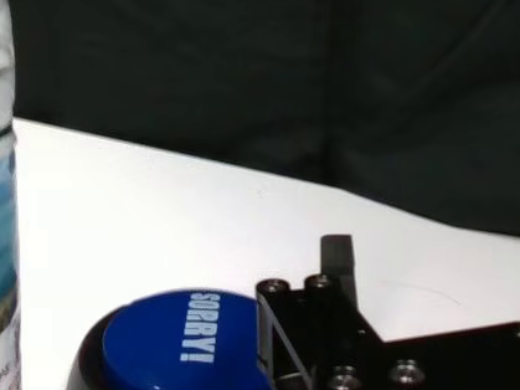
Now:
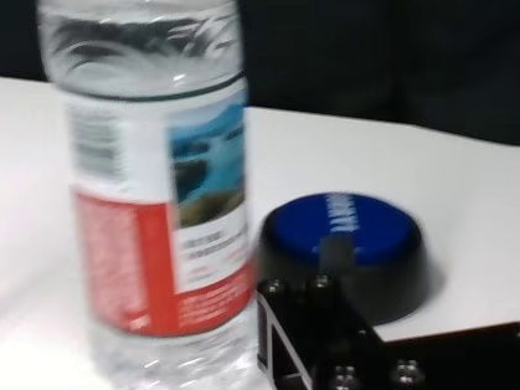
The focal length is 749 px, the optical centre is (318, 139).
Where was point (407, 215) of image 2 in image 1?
hidden
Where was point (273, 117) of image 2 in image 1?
[178, 164]
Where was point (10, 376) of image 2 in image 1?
out of view
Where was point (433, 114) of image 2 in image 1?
[368, 179]
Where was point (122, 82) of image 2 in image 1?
out of view
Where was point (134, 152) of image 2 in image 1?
out of view
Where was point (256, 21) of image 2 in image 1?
[167, 48]
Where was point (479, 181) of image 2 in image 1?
[412, 273]
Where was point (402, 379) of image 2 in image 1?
on the gripper
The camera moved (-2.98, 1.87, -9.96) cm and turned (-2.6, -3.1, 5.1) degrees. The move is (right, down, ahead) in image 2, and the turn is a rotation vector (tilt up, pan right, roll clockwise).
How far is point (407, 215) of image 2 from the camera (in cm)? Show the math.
In image 1: hidden, so can't triangulate
Depth by eye: about 36.7 cm
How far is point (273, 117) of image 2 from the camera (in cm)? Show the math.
In image 1: (178, 164)
Lens distortion: small
Without the rotation = (178, 164) rotated by (2.6, 3.1, -5.1) degrees = (221, 140)
Parallax in x = 221 - 273 = -52 px
Pixels from centre = 221 - 318 = -97 px
Depth = (focal length * move right - pixels from centre * move ahead) / parallax = (749 * (-2.98) - (-97) * (-9.96)) / (-52) = (-2232.02 - 966.12) / (-52) = -3198.14 / (-52) = 61.5 cm
